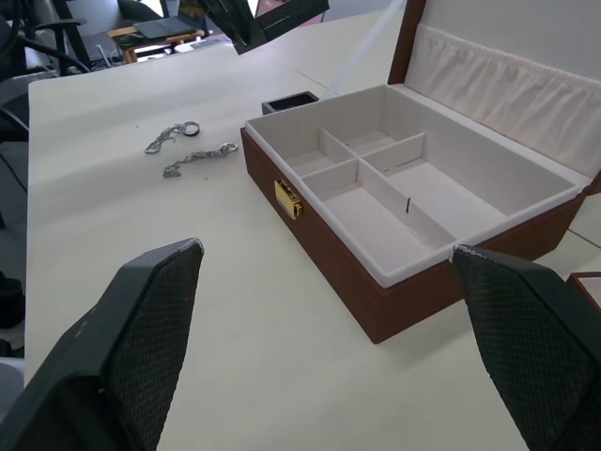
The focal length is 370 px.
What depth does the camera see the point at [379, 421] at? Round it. Its depth is about 19 centimeters.
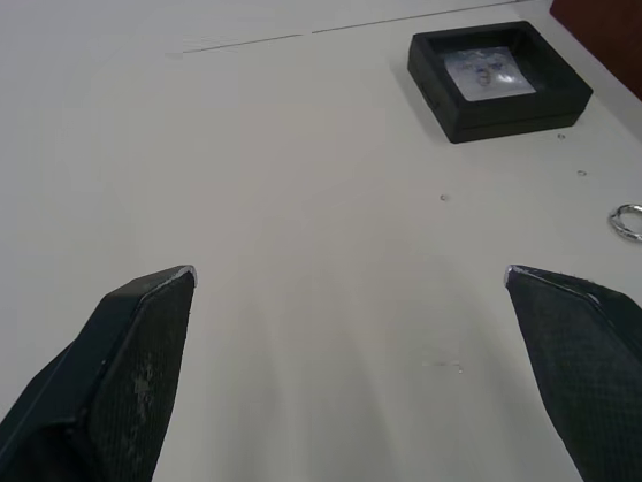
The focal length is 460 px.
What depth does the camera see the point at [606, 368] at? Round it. Its depth is about 7 centimeters.
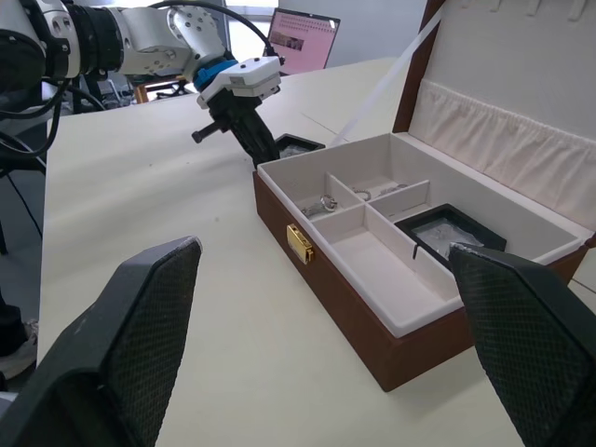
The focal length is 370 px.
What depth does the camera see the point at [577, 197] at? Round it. Its depth is about 27 centimeters.
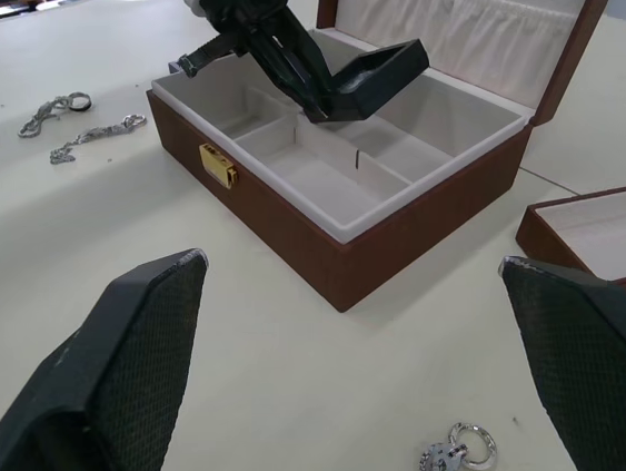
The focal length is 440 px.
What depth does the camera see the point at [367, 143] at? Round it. Its depth is about 34 centimeters.
